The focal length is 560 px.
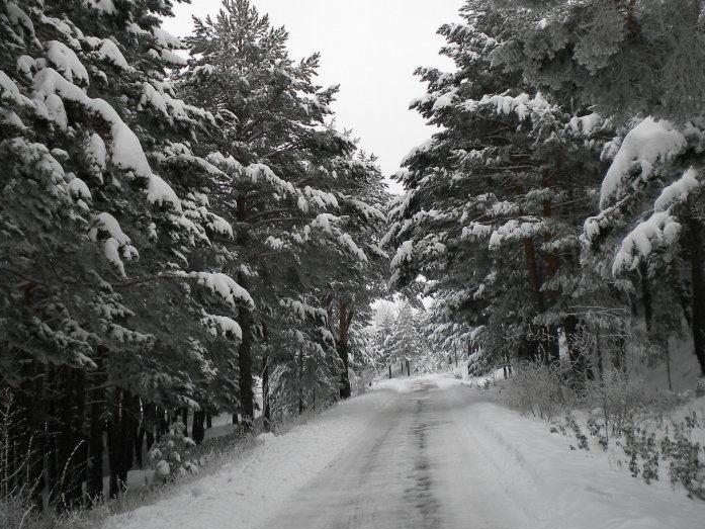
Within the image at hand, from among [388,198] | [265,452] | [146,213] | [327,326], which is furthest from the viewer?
[388,198]

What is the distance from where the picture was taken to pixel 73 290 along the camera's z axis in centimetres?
832

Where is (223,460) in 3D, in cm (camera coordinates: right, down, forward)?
(-256, 389, 1149)

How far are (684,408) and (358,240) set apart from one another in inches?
471

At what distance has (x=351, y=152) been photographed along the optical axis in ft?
54.7

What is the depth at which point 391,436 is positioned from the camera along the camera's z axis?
13277 mm

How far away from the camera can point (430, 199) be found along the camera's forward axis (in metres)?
18.0

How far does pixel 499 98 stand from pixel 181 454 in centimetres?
1160

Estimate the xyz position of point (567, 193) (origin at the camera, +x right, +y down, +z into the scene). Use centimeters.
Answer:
(657, -216, 1658)

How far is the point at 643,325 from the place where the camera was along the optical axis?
2192 centimetres

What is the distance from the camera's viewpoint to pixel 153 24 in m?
10.0

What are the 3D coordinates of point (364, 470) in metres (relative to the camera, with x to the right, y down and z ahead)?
(0.22, 3.40, 9.43)

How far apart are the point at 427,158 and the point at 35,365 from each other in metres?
11.7

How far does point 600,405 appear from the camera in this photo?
11.9 metres

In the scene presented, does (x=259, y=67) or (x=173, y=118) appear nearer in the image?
(x=173, y=118)

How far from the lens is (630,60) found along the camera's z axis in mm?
6752

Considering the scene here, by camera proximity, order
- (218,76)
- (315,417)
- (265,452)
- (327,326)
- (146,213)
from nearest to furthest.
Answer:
(146,213) → (265,452) → (218,76) → (315,417) → (327,326)

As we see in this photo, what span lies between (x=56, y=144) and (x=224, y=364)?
13617 millimetres

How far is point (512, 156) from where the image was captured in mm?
15970

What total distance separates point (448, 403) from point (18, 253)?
1694cm

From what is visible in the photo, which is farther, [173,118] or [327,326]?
[327,326]

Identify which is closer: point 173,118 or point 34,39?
point 34,39

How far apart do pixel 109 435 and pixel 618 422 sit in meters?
15.6
